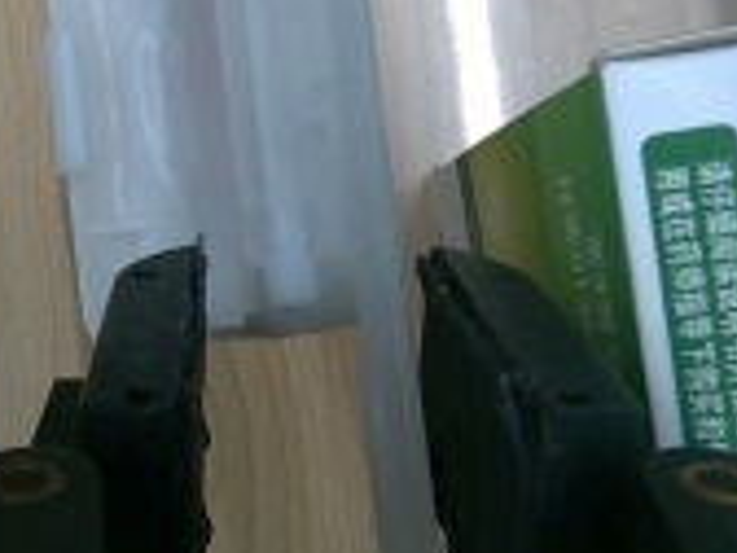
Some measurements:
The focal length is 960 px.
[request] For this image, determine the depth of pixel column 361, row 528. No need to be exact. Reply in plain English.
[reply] I'd say 0.18 m.
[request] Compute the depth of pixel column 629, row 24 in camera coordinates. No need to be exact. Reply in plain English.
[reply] 0.19 m from the camera.
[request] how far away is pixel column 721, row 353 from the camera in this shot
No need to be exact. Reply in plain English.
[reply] Pixel column 721, row 353 sits about 0.09 m away.
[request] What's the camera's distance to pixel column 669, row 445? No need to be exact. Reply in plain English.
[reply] It's roughly 0.08 m from the lens.
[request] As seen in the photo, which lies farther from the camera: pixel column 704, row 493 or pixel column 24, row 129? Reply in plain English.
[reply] Pixel column 24, row 129.
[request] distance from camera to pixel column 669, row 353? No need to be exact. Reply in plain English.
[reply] Estimated at 0.09 m.
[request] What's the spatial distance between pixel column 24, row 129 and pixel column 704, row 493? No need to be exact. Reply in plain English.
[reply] The distance is about 0.15 m.
